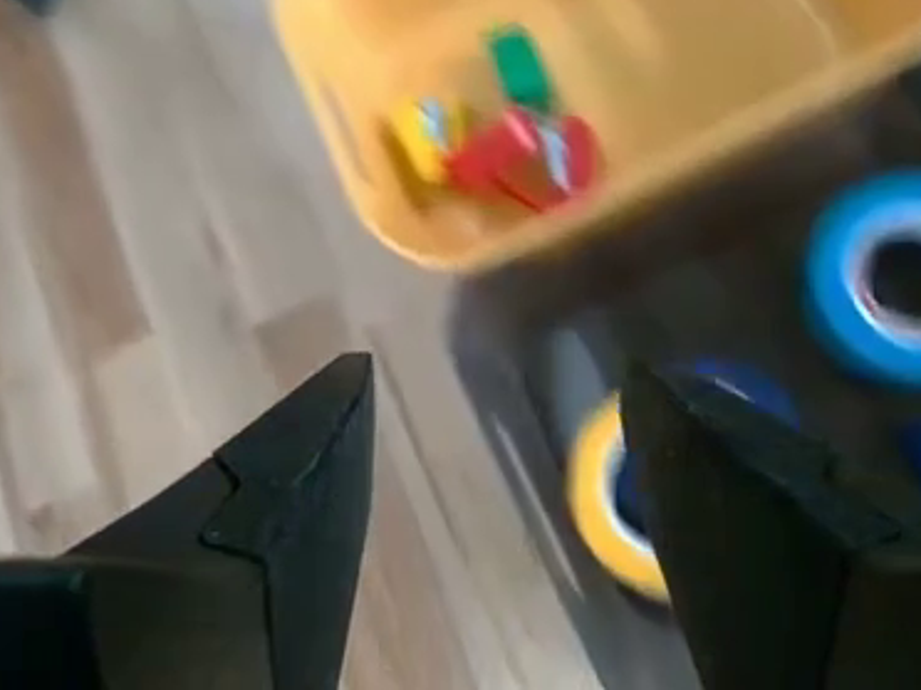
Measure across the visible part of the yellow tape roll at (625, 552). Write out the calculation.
True size ~ 4.9 cm
Edge pixels: (585, 421), (626, 584)
Size in pixels = sqrt((626 - 585)**2 + (584 - 421)**2) = 168 px
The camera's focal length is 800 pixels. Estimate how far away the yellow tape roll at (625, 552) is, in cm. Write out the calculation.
Distance from the camera = focal length * true size / size in pixels = 800 * 4.9 / 168 = 23.3 cm
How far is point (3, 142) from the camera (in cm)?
39.3
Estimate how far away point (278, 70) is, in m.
0.37
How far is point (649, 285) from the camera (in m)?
0.31
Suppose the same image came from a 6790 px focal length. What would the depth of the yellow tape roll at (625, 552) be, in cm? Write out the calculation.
Distance from the camera = focal length * true size / size in pixels = 6790 * 4.9 / 168 = 198.0 cm
